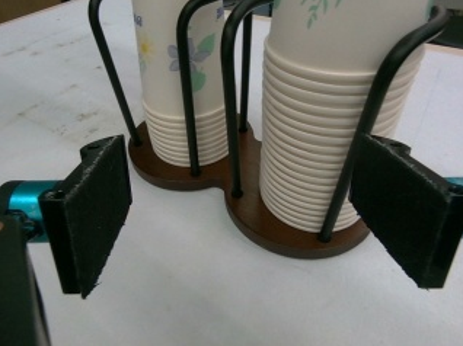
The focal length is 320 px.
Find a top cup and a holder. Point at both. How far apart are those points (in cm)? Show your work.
Top cup: pixel (334, 34), depth ≈ 12.1 cm
Holder: pixel (291, 242), depth ≈ 19.1 cm
Difference across the image ≈ 9.5 cm
Depth difference = 19.1 - 12.1 = 7.0 cm
Straight-line distance = sqrt(difference across the image^2 + depth difference^2) = sqrt(9.5^2 + 7.0^2) = 11.8 cm
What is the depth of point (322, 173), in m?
0.163
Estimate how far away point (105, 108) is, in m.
0.336
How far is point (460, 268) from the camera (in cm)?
18.3
